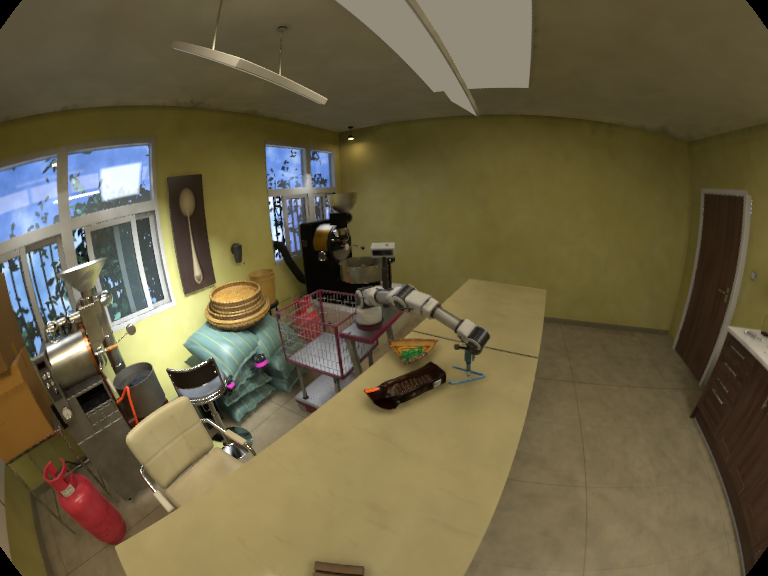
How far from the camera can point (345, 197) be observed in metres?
2.725

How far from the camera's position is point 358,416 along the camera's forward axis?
99.6 centimetres

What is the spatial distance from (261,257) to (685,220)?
17.672 ft

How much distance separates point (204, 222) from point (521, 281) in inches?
146.05

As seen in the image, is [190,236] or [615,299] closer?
[190,236]

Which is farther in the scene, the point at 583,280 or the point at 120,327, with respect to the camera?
the point at 583,280

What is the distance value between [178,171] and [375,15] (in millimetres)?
2008

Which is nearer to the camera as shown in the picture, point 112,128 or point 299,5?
point 299,5

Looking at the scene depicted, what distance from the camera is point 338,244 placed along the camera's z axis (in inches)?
116.14

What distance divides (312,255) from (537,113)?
316.9 centimetres

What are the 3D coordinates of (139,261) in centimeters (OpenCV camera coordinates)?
(-199.3, -21.6, 165.2)

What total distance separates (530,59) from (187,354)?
12.247 ft

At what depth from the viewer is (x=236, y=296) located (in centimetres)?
219.6

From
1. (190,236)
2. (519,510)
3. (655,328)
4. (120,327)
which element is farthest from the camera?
(655,328)

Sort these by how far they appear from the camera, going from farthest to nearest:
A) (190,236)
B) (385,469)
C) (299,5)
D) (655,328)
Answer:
1. (655,328)
2. (190,236)
3. (299,5)
4. (385,469)

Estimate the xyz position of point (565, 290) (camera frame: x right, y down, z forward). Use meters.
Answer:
(2.372, 0.033, 3.117)

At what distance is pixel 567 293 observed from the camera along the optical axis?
122.58 inches

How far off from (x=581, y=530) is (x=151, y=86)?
397.5cm

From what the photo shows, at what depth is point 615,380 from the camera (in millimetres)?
1990

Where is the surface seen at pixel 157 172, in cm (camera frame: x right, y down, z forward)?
(-190.2, -97.0, 165.5)

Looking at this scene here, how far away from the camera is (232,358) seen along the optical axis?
1856mm

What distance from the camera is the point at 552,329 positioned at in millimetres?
3141

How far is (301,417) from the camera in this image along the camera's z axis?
2.018m
